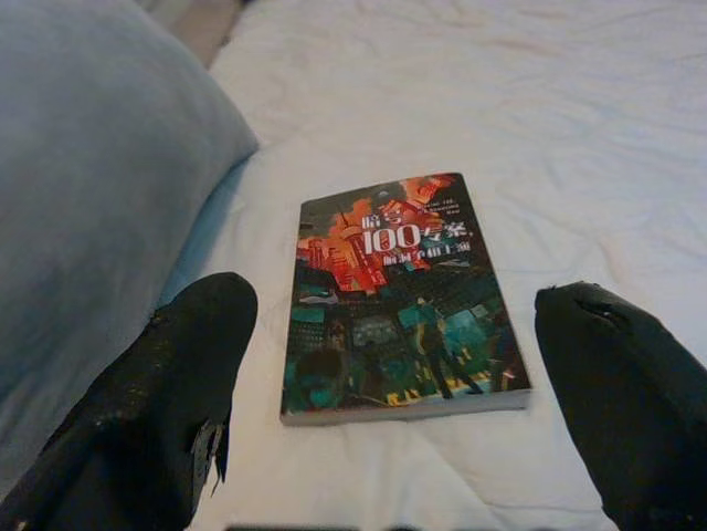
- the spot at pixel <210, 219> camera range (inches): 16.6
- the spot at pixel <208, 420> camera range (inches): 3.0
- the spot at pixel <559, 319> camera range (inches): 3.5
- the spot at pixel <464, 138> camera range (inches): 18.1
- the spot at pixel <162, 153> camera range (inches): 12.8
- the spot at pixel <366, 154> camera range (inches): 18.3
